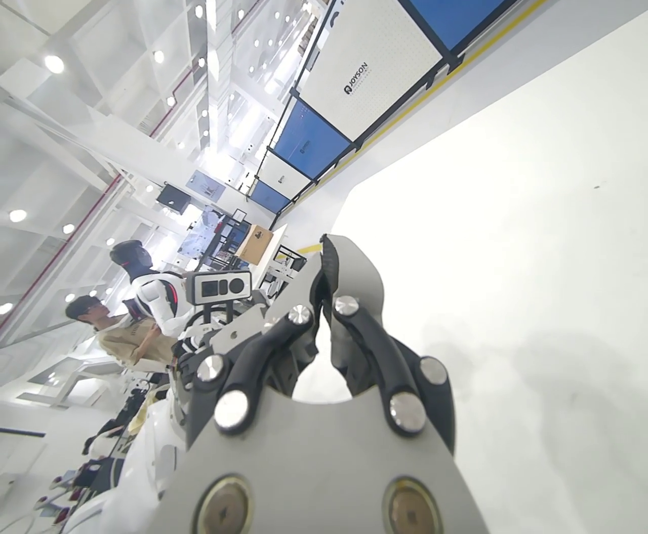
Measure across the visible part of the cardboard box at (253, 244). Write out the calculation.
Real size ≈ 27.4 cm
Endpoints: (246, 261), (262, 228)
Size in the image = √((262 - 246)² + (261 - 228)²) = 37 px
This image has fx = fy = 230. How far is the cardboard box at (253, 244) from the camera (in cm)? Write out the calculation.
Distance from the camera = focal length · real size / size in the image = 230 · 27.4 / 37 = 170.3 cm
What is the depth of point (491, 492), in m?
0.162
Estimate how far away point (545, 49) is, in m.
1.164
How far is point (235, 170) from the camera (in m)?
5.117
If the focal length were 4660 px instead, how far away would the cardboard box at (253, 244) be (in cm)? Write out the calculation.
Distance from the camera = focal length · real size / size in the image = 4660 · 27.4 / 37 = 3450.9 cm
